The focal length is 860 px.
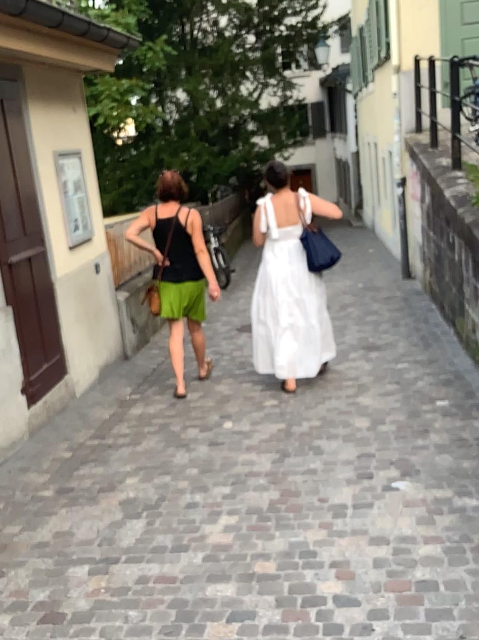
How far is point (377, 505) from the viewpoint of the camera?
3925 millimetres

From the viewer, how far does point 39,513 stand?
4.23 metres

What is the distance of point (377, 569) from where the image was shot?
10.7 ft

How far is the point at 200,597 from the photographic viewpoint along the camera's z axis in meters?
3.18

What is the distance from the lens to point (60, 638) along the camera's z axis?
9.70ft

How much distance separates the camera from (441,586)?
309cm

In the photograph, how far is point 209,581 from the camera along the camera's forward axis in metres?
3.31
